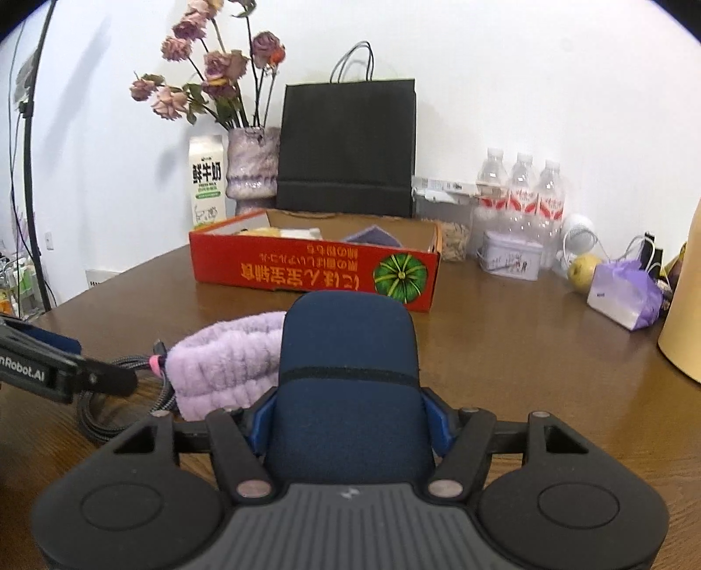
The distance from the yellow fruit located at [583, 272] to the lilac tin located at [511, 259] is 130 millimeters.
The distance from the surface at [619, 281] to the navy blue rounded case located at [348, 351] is 445 millimeters.
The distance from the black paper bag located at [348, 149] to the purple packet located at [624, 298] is 505 millimeters.
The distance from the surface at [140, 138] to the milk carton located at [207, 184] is 458 millimeters.
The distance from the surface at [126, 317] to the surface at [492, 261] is 543 millimeters.
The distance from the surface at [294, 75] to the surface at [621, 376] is 783 millimeters.
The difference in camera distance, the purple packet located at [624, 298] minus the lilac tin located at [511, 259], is -153 millimeters.
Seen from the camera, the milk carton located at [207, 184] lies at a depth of 560 millimeters.
